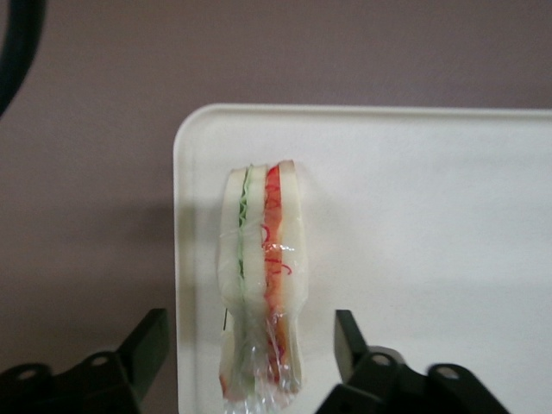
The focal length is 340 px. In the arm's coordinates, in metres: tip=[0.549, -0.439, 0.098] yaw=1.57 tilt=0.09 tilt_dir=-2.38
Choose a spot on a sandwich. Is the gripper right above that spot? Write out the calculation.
Sandwich: at (264, 284)
Spot straight below the gripper: (256, 310)
Gap right in the image ≈ 0.004 m
Gap up in the image ≈ 0.012 m
Image right, in the arm's axes = (cos(yaw), sin(yaw)) = (cos(1.57), sin(1.57)) = (0.001, 1.000)
Image up, in the arm's axes = (-sin(yaw), cos(yaw)) = (-1.000, 0.001)
Move = gap right × image right + gap up × image up = 0.004 × (0.001, 1.000) + 0.012 × (-1.000, 0.001) = (-0.012, 0.004) m
Goal = tip + move = (0.549, -0.439) + (-0.012, 0.004) = (0.537, -0.435) m
Length of the move = √((-0.012)² + 0.004²) = 0.013 m
Lined up (within 0.02 m)? 0.013 < 0.02, so yes
